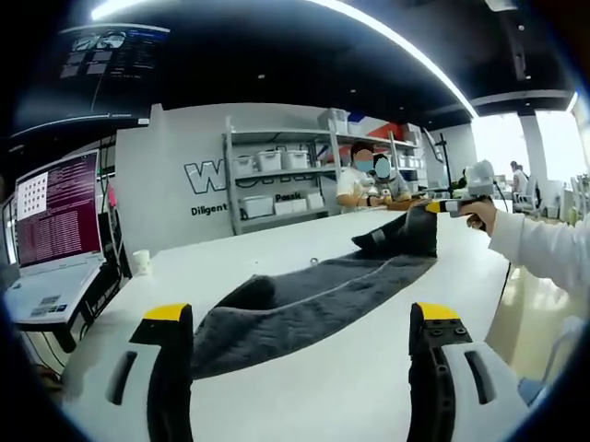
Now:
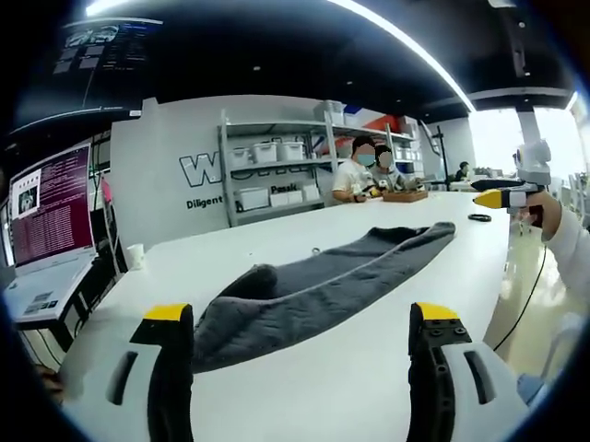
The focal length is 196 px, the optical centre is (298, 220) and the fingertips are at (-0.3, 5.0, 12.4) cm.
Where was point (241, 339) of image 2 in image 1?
[238, 348]
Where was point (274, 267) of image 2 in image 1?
[272, 278]
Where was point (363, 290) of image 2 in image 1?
[358, 300]
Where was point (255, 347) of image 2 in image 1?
[252, 356]
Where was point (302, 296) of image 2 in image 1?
[298, 307]
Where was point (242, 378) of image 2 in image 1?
[241, 383]
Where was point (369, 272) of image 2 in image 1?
[364, 282]
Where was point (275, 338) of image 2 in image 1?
[271, 347]
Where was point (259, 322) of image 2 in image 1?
[256, 332]
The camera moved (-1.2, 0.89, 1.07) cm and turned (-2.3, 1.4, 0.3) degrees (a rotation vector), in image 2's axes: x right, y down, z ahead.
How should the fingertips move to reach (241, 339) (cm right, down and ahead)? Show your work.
In image 1: (238, 348)
Lens distortion: too large to triangulate
Depth: about 21.2 cm
Right of the camera: about -7.5 cm
Down from the camera: about 15.4 cm
Offset = (right, down, depth) - fingertips = (-7.5, 15.4, 21.2) - (-0.3, 5.0, 12.4) = (-7.2, 10.4, 8.8) cm
Between the fingers? no
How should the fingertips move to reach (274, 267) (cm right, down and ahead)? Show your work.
In image 1: (272, 278)
Lens distortion: small
Without the rotation = (272, 278) rotated by (2.3, -1.4, -0.3) degrees = (268, 270)
Disparity in x = 268 - 274 = -6 px, too small to triangulate
Depth: about 33.1 cm
Right of the camera: about -4.1 cm
Down from the camera: about 8.2 cm
Offset = (right, down, depth) - fingertips = (-4.1, 8.2, 33.1) - (-0.3, 5.0, 12.4) = (-3.8, 3.2, 20.7) cm
Between the fingers? no
